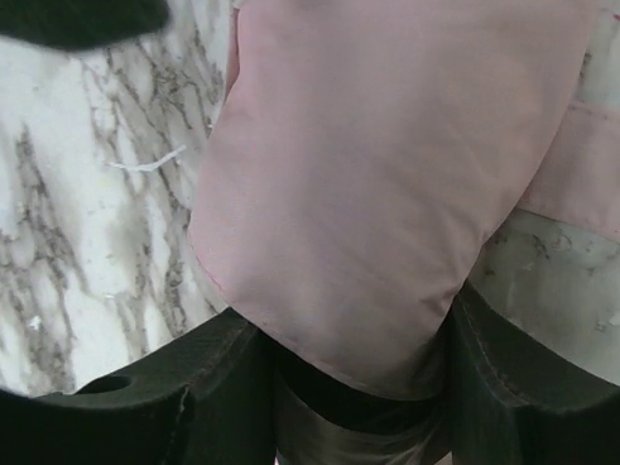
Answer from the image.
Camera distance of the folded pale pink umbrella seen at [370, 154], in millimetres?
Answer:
93 millimetres
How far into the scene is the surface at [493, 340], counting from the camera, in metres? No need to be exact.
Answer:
0.09 metres
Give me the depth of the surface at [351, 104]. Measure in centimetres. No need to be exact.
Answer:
9 centimetres
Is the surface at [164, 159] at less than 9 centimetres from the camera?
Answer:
No
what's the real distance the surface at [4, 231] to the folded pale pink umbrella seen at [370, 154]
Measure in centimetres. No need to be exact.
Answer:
23 centimetres
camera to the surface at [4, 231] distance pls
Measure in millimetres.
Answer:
271 millimetres
